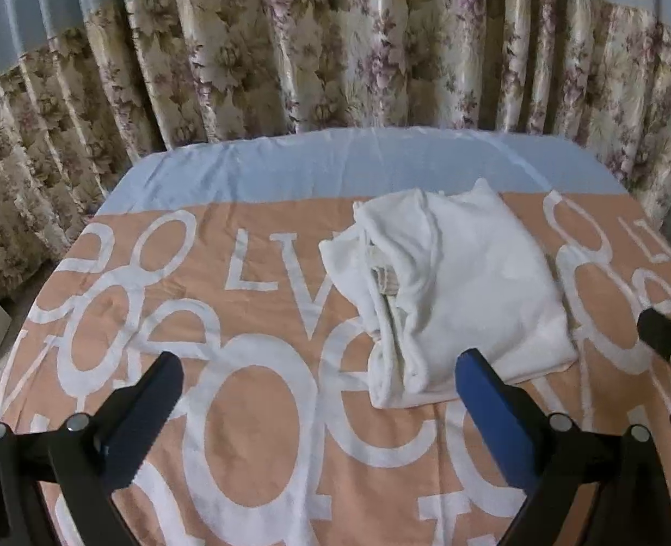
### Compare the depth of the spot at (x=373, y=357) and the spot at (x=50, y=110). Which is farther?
spot at (x=50, y=110)

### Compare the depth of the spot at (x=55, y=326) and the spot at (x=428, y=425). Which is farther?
spot at (x=55, y=326)

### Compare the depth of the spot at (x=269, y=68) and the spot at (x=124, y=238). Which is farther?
spot at (x=269, y=68)

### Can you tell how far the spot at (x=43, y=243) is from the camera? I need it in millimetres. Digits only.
1128

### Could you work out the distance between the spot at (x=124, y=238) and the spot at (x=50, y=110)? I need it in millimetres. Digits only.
730

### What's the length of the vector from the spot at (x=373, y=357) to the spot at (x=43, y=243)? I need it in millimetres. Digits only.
1652

